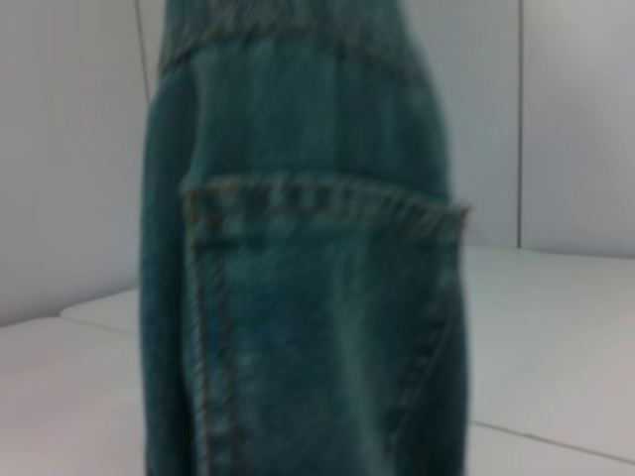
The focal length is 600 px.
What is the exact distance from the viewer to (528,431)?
0.408m

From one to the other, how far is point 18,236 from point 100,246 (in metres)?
0.106

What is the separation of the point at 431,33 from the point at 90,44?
51.4cm

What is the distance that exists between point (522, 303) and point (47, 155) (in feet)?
1.917

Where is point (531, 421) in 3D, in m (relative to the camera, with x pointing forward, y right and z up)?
(0.422, 0.144, -0.127)

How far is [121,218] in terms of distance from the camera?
804mm

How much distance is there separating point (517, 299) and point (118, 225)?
1.697 ft

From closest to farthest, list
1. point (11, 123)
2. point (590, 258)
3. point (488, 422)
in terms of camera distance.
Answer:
1. point (488, 422)
2. point (11, 123)
3. point (590, 258)

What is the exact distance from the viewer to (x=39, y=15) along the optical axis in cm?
69.2

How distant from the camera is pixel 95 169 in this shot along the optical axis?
76.7 cm

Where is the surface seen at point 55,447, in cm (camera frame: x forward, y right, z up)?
(41.7, -18.5, -14.3)

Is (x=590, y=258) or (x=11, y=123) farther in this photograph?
(x=590, y=258)

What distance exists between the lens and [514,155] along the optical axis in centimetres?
92.8

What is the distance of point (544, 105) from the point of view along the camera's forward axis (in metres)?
0.889

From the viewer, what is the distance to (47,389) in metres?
0.524

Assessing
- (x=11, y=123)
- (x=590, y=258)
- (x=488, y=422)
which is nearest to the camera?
(x=488, y=422)

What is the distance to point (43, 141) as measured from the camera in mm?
711

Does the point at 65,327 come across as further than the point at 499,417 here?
Yes

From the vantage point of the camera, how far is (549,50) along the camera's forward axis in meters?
0.869

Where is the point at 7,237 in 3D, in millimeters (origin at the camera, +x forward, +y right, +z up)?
(695, -362, 3)

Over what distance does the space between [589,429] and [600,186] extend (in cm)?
55.2

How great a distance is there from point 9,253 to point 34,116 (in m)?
0.160

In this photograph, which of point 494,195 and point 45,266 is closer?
point 45,266
